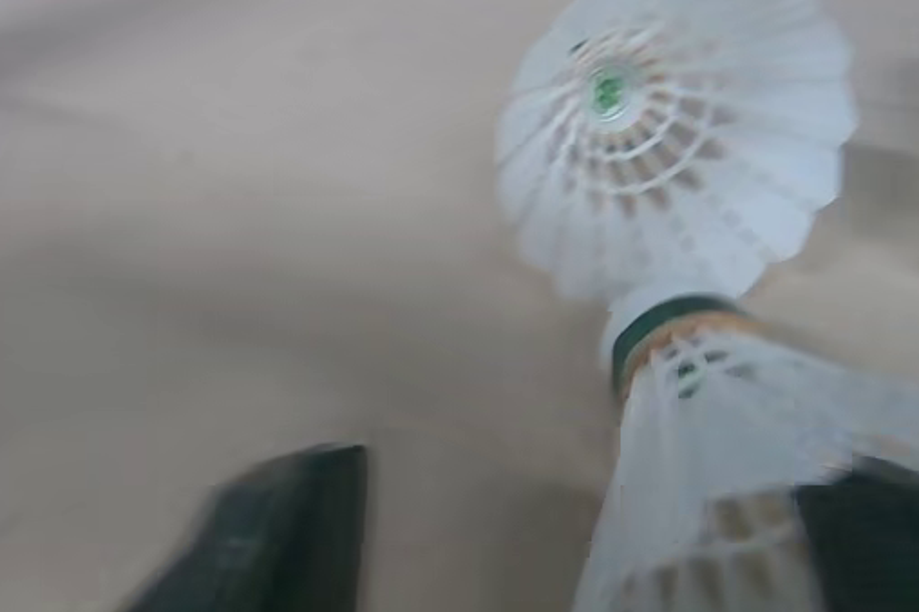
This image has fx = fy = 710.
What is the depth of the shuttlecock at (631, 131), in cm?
15.9
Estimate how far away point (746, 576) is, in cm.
10.0
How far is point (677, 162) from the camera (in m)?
0.164
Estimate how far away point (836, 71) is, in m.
0.152
